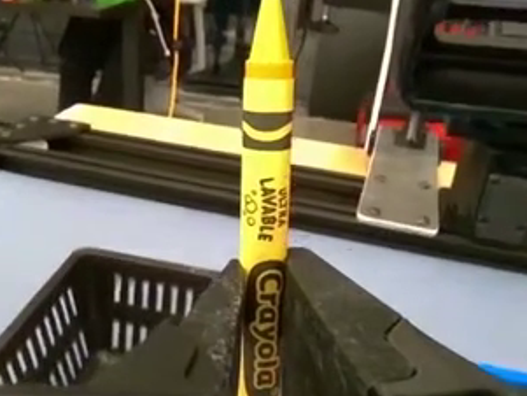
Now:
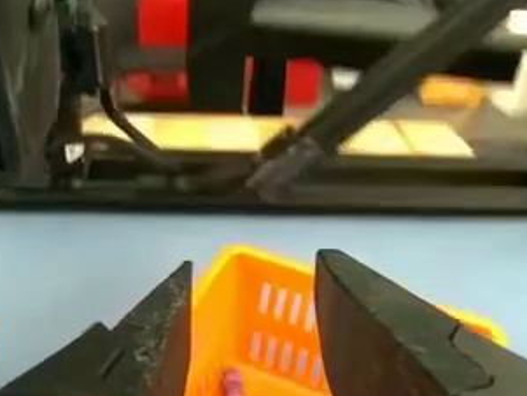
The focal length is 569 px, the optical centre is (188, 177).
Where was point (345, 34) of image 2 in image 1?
out of view
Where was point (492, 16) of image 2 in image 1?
out of view
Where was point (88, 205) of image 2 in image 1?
out of view
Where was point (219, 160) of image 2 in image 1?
out of view
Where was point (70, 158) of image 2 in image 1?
out of view
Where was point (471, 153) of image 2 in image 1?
out of view
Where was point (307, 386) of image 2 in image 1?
out of view
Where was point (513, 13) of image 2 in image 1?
out of view
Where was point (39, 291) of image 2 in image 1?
out of view
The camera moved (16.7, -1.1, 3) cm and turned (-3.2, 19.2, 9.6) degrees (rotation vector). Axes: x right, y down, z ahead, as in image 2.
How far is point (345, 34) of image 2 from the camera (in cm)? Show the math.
Same point in image 1: out of view, so can't triangulate
Depth by eye ≈ 63.0 cm
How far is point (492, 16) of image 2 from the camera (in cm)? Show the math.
Same point in image 1: out of view, so can't triangulate
Depth by eye ≈ 30.6 cm
